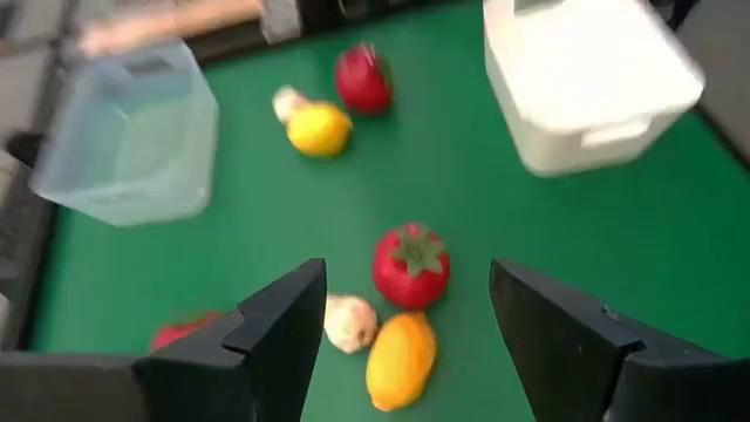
Question: Which is farther from the fingertips of the gripper in this image, the white bin at (594, 75) or the white garlic bulb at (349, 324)?
Answer: the white bin

Question: Please say whether the yellow lemon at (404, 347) appears left or right of the white bin at (594, 75) in the photo.
Answer: left

Question: camera frame: the location of the white garlic bulb at (349, 324) relative to the red fruit at (413, 259), as left/right, up/down, forward/back distances? (in metres) No need to be exact.
Answer: 0.05m left, 0.05m down, 0.01m forward

